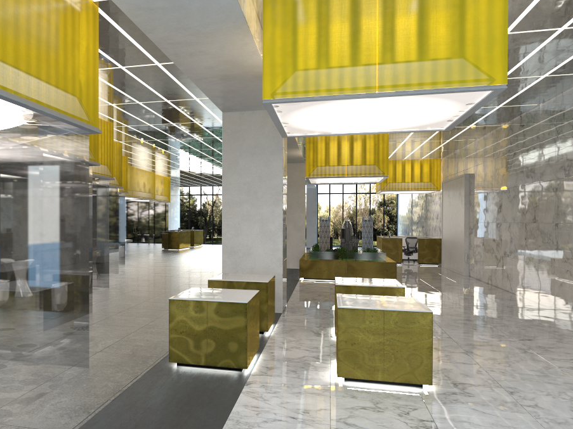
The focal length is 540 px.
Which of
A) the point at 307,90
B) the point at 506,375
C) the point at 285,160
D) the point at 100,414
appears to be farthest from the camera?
the point at 285,160

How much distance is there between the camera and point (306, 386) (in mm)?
8161

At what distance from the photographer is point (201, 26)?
8.18 m

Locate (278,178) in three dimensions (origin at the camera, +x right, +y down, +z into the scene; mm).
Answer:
(-224, -949, 14624)

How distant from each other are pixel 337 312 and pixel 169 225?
43654mm

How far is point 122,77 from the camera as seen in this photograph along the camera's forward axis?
41.6ft

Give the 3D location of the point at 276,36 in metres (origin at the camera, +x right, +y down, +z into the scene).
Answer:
(-0.15, -2.54, 7.96)

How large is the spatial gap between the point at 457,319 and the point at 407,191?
18681 millimetres

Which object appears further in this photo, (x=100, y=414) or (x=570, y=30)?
(x=570, y=30)

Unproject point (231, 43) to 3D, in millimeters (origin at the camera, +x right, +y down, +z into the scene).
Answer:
(-892, -2830, 9049)

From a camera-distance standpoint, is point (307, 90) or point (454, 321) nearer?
point (307, 90)

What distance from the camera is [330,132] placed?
36.3 feet

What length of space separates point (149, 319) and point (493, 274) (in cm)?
1483

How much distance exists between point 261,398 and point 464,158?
885 inches

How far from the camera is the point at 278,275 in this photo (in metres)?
14.6

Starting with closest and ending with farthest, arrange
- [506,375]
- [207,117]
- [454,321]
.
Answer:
[506,375] → [454,321] → [207,117]

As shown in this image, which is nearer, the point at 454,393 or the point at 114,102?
the point at 454,393

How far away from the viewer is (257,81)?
11.6 m

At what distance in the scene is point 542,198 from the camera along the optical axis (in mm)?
18007

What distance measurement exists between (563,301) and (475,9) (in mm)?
11086

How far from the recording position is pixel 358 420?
6941 millimetres

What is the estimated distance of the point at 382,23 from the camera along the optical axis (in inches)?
309

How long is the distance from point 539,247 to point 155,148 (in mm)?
15873
